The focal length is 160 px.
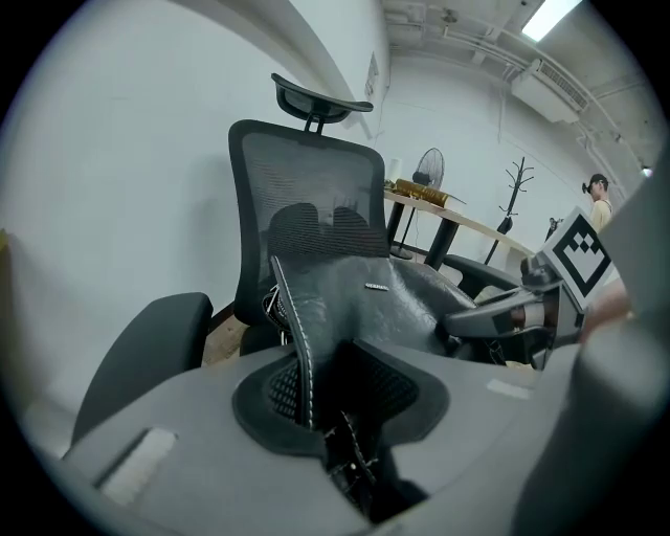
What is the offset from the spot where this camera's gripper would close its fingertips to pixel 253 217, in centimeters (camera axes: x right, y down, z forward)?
(-19.6, -16.7, 21.5)

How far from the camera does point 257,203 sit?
333mm

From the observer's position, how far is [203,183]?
0.42 metres

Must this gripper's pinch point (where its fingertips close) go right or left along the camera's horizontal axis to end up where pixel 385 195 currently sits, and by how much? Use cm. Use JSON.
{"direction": "right", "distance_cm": 16.6}

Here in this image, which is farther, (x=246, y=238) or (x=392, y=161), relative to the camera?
(x=392, y=161)

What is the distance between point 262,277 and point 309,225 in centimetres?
17.2

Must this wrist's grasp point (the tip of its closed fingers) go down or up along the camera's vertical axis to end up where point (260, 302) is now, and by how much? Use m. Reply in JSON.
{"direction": "down", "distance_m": 0.027}

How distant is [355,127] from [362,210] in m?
1.52

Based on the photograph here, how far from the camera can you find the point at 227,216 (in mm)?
576

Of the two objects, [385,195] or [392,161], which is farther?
[392,161]

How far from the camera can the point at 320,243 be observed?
0.41 metres

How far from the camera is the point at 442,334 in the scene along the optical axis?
0.13 meters

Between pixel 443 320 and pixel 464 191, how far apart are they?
94.29 inches

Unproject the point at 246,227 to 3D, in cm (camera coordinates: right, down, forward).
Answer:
(-19.8, -8.6, 31.2)

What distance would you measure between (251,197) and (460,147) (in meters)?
2.51

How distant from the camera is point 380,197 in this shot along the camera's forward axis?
512 millimetres

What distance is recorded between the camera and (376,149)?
1.77 m

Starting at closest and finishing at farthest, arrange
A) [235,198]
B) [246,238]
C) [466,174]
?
[246,238]
[235,198]
[466,174]

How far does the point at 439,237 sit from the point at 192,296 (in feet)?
2.72

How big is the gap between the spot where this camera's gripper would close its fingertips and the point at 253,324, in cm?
32.2

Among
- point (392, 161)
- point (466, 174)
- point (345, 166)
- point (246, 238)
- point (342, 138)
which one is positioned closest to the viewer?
point (246, 238)

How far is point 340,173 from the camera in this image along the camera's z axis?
0.46 metres

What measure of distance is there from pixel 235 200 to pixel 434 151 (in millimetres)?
2152

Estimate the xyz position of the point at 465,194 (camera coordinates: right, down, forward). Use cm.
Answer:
(168.7, -96.3, 163.1)

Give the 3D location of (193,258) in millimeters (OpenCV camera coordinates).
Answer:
(-551, -35, 482)

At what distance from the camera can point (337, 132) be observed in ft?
3.67
